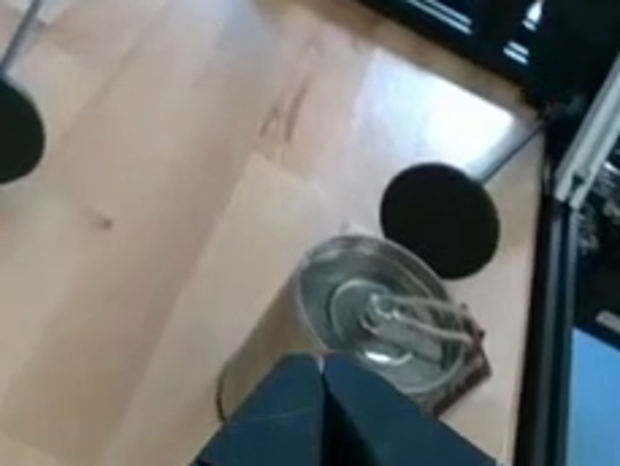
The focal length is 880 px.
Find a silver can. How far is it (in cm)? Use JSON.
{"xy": [364, 307], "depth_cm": 36.0}
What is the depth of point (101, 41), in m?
0.536
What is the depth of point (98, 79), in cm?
51.4
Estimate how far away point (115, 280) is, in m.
0.429
